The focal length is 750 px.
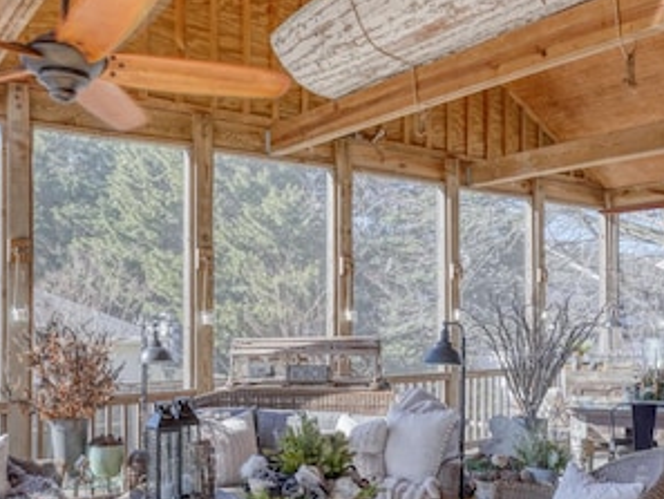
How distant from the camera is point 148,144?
252 inches

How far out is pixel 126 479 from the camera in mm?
4451

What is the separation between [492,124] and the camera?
8957mm

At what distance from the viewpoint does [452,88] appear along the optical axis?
5323mm

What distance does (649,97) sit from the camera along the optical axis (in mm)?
8622

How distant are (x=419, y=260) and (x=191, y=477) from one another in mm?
5714

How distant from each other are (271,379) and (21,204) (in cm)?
241

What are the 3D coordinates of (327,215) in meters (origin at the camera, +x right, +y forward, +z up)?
(-0.06, 7.56, 0.32)

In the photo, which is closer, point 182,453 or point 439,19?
point 439,19

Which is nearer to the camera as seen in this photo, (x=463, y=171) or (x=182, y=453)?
(x=182, y=453)

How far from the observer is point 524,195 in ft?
30.9

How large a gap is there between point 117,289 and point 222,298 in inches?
42.1

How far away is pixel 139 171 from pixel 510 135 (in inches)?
183

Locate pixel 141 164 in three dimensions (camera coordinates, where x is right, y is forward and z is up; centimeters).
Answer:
(-166, 650, 73)

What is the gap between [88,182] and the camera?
19.9 ft

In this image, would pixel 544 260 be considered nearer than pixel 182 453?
No

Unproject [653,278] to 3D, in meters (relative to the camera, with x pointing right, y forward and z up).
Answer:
(4.30, 10.58, -0.43)

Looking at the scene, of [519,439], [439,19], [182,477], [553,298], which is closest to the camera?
[439,19]

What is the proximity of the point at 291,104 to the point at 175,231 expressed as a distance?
168cm

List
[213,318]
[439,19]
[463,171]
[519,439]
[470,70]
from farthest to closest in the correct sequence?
[463,171], [213,318], [470,70], [519,439], [439,19]

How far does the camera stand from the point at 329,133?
21.2 ft

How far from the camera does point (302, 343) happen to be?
6.29m

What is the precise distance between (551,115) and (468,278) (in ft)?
7.07
